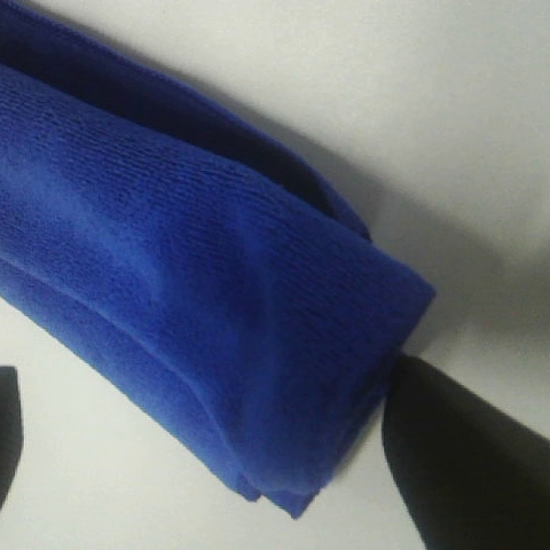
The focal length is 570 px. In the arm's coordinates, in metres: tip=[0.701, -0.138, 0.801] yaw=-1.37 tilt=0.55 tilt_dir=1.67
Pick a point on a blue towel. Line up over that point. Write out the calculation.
Blue towel: at (158, 234)
Going straight down, the gripper lands at: (206, 397)
Offset right in the image ≈ -0.014 m
Offset up in the image ≈ 0.033 m
Image right, in the arm's axes = (cos(yaw), sin(yaw)) = (cos(-1.37), sin(-1.37)) = (0.199, -0.980)
Image up, in the arm's axes = (-sin(yaw), cos(yaw)) = (0.980, 0.199)
Move = offset right × image right + offset up × image up = -0.014 × (0.199, -0.980) + 0.033 × (0.980, 0.199) = (0.030, 0.020) m
New position = tip + move = (0.701, -0.138) + (0.030, 0.020) = (0.731, -0.118) m
Length of the move = √(0.030² + 0.020²) = 0.036 m
Lined up to begin with (within 0.02 m)? 0.036 ≥ 0.02, so no
